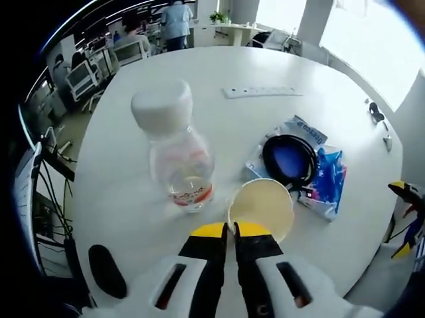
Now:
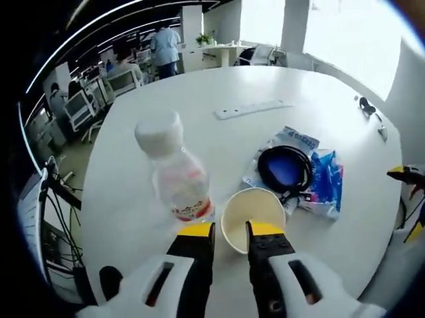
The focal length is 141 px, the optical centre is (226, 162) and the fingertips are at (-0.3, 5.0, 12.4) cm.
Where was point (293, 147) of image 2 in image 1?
[300, 138]
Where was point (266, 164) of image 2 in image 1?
[271, 152]
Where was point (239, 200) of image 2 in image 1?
[248, 190]
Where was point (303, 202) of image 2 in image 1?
[303, 197]
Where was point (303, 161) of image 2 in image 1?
[309, 154]
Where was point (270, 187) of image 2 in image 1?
[273, 176]
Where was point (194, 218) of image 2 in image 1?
[191, 203]
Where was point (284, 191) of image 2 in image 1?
[287, 183]
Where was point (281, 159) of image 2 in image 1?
[287, 149]
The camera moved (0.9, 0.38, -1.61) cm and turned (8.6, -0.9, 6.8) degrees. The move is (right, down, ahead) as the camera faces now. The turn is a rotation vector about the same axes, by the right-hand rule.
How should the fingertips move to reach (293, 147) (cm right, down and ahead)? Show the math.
Match in image 1: (300, 138)
Lens distortion: too large to triangulate
Depth ≈ 27.4 cm
Right of the camera ≈ 14.2 cm
Down from the camera ≈ -3.2 cm
From the fingertips = (right, down, depth) − fingertips = (14.2, -3.2, 27.4) − (-0.3, 5.0, 12.4) = (14.5, -8.2, 15.0) cm
Between the fingers? no
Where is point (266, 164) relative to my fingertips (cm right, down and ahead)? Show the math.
Match in image 1: (271, 152)
Lens distortion: small
With the camera's turn undone = (271, 152) rotated by (-8.6, 0.9, -6.8) degrees = (273, 168)
Parallax in x = 273 − 266 = 7 px, too small to triangulate
Depth ≈ 26.3 cm
Right of the camera ≈ 7.7 cm
Down from the camera ≈ 0.4 cm
From the fingertips = (right, down, depth) − fingertips = (7.7, 0.4, 26.3) − (-0.3, 5.0, 12.4) = (8.0, -4.6, 13.9) cm
Between the fingers? no
